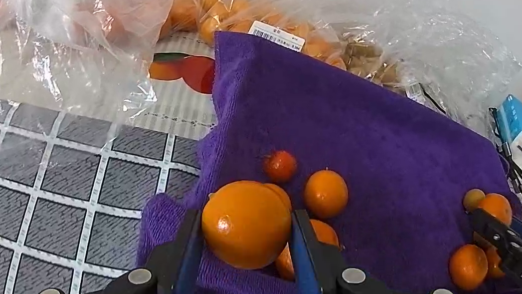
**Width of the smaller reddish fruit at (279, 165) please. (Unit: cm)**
2.3 centimeters

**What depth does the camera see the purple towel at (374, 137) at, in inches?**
11.1 inches

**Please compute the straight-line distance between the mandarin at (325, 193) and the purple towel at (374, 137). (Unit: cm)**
12.0 centimeters

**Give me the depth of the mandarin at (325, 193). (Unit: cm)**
19.7 centimeters

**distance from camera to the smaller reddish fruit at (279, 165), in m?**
0.209 meters

